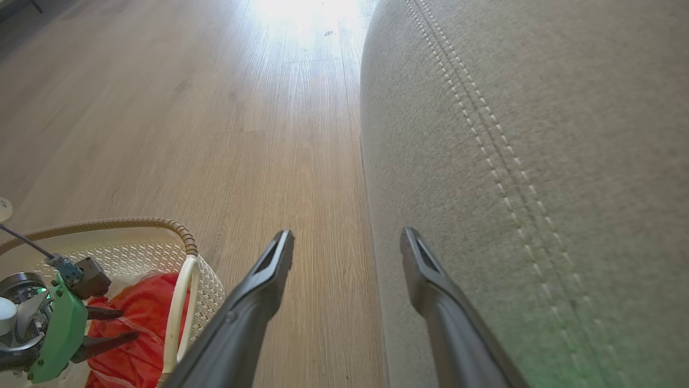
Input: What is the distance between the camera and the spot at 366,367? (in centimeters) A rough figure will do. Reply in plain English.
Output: The spot at 366,367 sits 34 cm from the camera.
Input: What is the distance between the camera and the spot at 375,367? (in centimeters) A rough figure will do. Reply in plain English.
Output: The spot at 375,367 sits 34 cm from the camera.
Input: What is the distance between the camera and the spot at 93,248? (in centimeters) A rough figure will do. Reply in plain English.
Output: The spot at 93,248 sits 32 cm from the camera.
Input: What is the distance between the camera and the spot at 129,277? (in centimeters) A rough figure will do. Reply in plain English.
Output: The spot at 129,277 sits 36 cm from the camera.
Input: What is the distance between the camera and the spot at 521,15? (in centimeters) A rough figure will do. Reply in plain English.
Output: The spot at 521,15 sits 13 cm from the camera.
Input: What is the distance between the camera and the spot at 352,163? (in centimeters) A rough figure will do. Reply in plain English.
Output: The spot at 352,163 sits 54 cm from the camera.
